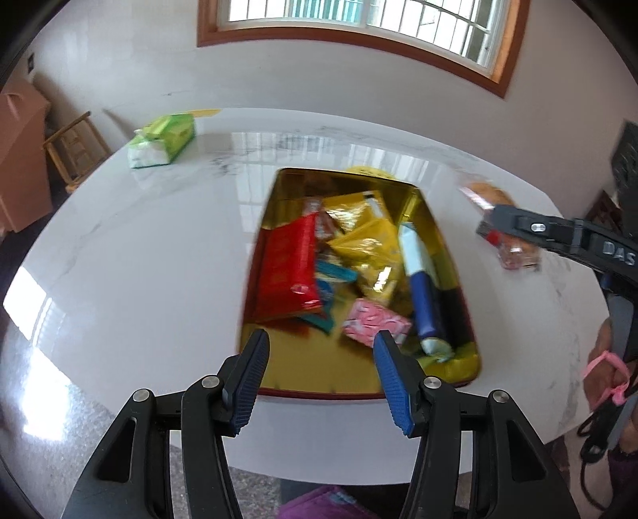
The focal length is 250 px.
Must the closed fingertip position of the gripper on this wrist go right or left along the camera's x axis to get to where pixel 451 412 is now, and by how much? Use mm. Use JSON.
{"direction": "right", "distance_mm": 40}

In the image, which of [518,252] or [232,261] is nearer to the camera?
[232,261]

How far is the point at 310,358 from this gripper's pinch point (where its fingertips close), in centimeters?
7.0

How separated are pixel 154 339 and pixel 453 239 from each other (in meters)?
0.37

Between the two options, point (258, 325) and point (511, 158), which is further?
point (511, 158)

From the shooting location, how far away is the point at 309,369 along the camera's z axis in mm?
184

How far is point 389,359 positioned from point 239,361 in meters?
0.06

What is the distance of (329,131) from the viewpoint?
0.47 metres

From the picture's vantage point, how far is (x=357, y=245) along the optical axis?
0.739 feet

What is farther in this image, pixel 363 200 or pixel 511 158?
pixel 511 158

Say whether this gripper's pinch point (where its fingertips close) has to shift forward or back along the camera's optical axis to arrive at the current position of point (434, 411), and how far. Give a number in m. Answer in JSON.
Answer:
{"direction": "back", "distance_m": 0.071}

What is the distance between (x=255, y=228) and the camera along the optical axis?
269 millimetres

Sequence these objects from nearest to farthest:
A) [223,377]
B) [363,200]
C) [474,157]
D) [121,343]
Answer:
[223,377] < [121,343] < [363,200] < [474,157]

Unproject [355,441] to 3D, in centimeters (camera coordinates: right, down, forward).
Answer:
(2.6, 12.9, 15.2)

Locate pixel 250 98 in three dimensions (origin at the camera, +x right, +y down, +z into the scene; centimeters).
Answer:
(-33.4, -82.4, 93.3)

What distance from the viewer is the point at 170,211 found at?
0.28m

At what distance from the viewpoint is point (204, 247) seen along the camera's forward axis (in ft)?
0.81

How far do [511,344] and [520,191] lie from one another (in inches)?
20.75

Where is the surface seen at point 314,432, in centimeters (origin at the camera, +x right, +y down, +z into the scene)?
(-0.4, 12.1, 15.4)

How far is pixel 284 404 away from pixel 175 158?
0.43m

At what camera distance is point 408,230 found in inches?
8.64

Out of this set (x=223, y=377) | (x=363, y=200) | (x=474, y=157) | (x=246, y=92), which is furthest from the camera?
(x=246, y=92)

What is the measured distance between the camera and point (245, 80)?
857 millimetres

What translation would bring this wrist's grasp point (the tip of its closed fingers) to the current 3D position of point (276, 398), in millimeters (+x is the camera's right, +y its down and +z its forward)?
(-33, 63, 36)

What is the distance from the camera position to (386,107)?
3.097 feet

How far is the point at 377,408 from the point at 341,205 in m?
0.20

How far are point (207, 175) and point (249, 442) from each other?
35.2cm
